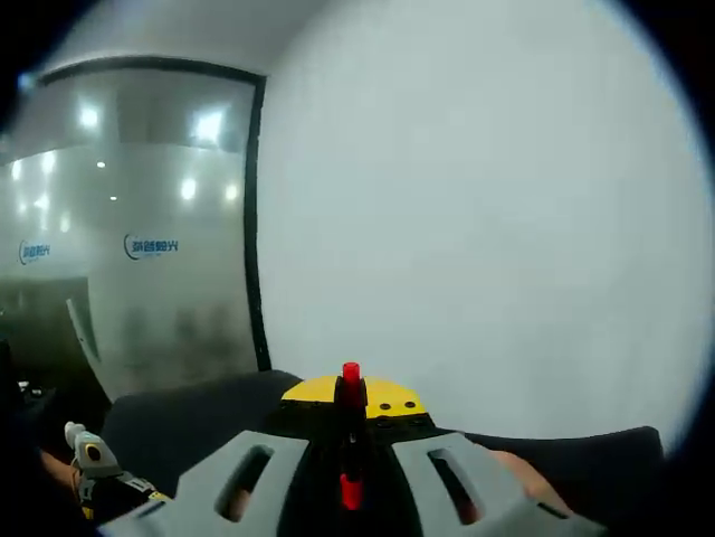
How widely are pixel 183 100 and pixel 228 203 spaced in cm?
63.0

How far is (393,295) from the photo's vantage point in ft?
1.529

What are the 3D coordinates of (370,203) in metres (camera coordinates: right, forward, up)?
(0.034, 0.503, 0.139)

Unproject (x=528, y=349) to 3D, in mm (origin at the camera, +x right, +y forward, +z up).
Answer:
(272, 281, -129)

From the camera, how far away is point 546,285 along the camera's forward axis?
0.266 m

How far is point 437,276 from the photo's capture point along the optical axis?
400mm

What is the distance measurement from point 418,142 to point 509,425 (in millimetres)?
563

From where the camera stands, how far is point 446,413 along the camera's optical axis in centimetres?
37.9

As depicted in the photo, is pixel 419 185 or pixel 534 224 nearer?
pixel 534 224

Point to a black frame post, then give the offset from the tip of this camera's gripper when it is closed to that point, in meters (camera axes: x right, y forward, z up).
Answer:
[253, 223], offset (-0.445, 0.809, 0.242)

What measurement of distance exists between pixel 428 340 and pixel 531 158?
368mm

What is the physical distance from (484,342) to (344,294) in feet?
1.104

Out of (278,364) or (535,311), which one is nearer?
(535,311)

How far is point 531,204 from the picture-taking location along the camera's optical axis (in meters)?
0.278

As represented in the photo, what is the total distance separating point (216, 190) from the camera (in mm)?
852

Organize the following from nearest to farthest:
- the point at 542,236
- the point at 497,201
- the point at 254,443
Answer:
the point at 254,443
the point at 542,236
the point at 497,201

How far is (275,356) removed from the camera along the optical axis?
0.866 meters

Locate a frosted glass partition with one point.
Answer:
(145, 257)

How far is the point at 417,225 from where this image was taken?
0.426 metres
